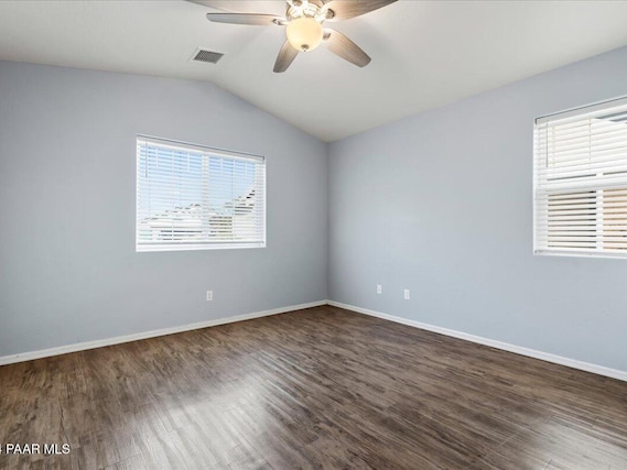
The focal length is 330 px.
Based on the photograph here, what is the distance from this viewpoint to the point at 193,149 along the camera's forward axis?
4.18m

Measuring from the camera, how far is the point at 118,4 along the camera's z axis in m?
2.54

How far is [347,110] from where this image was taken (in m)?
4.36

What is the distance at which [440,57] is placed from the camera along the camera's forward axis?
3.09 metres

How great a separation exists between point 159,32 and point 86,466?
3270 mm

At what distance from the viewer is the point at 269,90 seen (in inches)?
163

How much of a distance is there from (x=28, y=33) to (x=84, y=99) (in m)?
0.74

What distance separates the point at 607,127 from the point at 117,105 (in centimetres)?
479

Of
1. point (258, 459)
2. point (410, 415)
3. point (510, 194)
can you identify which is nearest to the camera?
point (258, 459)

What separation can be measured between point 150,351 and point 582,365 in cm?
405

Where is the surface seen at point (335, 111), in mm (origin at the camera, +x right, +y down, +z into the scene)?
(300, -1672, 4441)

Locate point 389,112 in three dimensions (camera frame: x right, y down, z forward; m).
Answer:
(0.99, -1.60, 4.28)

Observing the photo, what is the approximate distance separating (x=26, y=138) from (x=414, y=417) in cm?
415

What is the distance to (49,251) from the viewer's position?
128 inches

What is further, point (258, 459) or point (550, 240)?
point (550, 240)

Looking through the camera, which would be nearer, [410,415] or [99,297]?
[410,415]

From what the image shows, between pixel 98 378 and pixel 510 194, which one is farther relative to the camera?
pixel 510 194

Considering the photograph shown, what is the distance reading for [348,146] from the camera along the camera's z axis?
517 cm

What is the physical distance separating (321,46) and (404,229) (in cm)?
241

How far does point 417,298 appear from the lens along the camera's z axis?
4.22 metres

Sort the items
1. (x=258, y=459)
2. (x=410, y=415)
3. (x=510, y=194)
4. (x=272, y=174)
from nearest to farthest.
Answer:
(x=258, y=459)
(x=410, y=415)
(x=510, y=194)
(x=272, y=174)

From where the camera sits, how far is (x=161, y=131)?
3.89 metres

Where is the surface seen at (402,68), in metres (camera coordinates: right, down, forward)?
(0.91, -1.69, 3.33)
